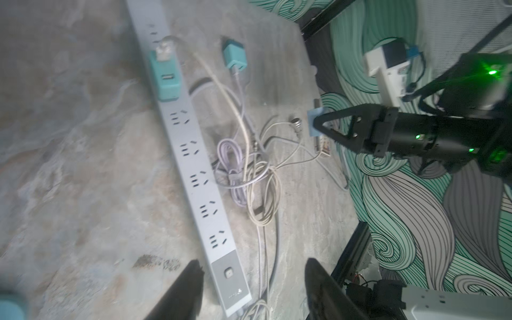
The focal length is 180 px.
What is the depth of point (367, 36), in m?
0.583
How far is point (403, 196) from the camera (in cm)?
61.2
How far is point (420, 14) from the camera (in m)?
0.482
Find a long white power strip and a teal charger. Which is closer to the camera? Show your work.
Long white power strip: at (146, 10), depth ≈ 26.8 cm
Teal charger: at (166, 74), depth ≈ 20.5 cm
Comparison: 20.5 < 26.8
Closer to the camera: teal charger
